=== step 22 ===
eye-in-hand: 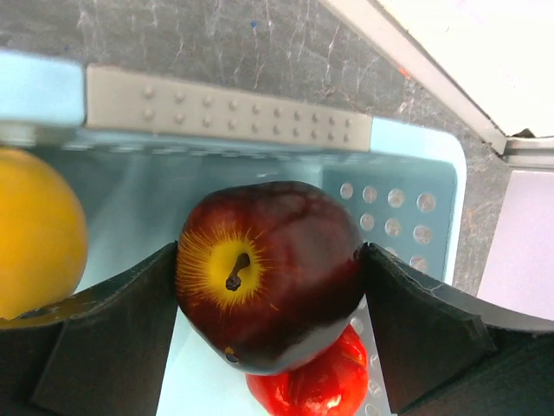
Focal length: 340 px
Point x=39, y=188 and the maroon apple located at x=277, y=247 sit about 7 cm from each other.
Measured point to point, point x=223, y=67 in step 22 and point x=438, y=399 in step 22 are 16 cm apart.
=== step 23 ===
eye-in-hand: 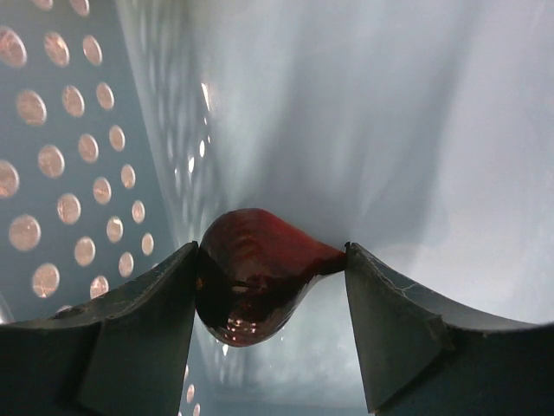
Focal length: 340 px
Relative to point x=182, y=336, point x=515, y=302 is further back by 4 cm.
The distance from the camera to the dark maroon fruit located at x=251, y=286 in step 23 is 11 cm.
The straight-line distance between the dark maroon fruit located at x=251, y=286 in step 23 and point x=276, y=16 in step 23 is 9 cm.
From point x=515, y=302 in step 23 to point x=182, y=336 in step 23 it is 14 cm.
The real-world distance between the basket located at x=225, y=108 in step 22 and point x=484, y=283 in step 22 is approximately 42 cm.
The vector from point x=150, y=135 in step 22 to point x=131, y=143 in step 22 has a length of 3 cm.
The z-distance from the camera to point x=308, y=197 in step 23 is 15 cm.
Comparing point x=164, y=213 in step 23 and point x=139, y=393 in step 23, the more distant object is point x=164, y=213 in step 23.
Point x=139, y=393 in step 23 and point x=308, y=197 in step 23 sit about 9 cm from each other.
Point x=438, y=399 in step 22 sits 8 cm from the camera.
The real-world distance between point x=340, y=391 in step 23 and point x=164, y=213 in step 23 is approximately 14 cm.
